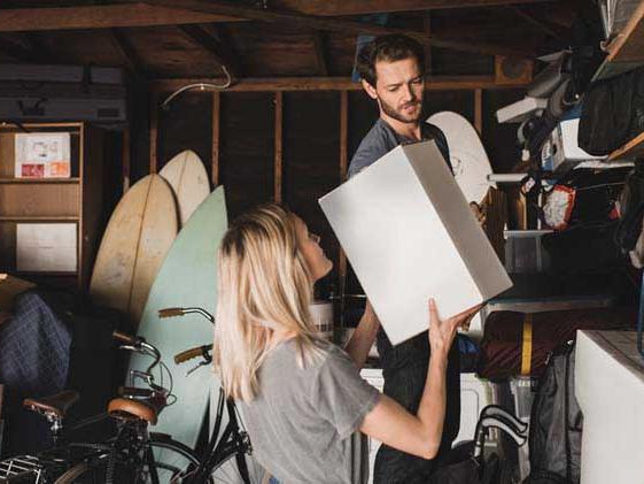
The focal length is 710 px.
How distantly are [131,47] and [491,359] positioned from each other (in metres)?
2.80

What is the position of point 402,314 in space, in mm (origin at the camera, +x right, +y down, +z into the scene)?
(167, 150, 1469)

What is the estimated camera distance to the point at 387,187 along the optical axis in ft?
4.66

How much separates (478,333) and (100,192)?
91.8 inches

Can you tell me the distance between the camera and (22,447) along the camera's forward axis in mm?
3168

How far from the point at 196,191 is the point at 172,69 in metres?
0.80

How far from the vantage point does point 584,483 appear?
1.43 m

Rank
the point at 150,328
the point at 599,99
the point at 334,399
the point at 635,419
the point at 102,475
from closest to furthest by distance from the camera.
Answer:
the point at 635,419 < the point at 334,399 < the point at 599,99 < the point at 102,475 < the point at 150,328

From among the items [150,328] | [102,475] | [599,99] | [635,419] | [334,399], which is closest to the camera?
[635,419]

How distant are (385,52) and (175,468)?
1.89 m

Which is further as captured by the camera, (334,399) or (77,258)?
(77,258)

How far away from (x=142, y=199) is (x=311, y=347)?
3002 mm

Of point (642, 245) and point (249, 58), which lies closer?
point (642, 245)

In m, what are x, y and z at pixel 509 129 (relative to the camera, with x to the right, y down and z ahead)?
(1.08, -0.65, 4.09)

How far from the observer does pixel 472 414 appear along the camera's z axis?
3174mm

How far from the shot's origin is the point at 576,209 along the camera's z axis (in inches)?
101

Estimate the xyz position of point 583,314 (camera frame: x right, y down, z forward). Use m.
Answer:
(0.97, 0.27, 2.64)

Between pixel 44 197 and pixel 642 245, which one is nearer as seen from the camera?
pixel 642 245

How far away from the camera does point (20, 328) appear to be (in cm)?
326

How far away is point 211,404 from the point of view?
361cm

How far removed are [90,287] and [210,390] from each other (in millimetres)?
988

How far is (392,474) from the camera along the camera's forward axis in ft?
6.10

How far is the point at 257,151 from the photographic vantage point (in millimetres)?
4288
